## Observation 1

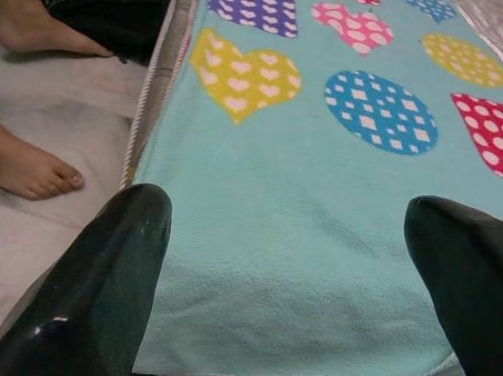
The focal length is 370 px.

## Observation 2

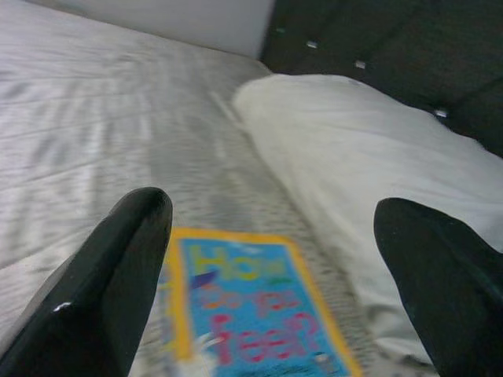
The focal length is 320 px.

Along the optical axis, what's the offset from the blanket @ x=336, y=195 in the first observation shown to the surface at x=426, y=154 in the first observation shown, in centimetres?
7.2 cm
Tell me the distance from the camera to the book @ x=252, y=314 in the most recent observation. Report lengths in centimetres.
28.9 cm
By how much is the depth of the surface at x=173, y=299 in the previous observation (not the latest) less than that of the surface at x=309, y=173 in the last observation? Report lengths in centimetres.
20.9 cm
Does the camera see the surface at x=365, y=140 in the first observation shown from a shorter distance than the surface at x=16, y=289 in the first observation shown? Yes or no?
Yes
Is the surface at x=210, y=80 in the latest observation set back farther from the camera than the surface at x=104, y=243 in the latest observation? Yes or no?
Yes
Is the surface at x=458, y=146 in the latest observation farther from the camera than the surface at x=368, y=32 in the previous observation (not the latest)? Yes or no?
No
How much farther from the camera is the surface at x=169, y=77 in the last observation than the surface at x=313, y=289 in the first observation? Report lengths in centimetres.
60.0 cm
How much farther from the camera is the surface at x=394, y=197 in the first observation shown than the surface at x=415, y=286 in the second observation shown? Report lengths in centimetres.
22.6 cm
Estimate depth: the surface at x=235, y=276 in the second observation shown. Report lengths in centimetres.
32.4 cm
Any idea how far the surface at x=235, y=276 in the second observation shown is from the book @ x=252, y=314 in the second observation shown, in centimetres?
4.6 cm
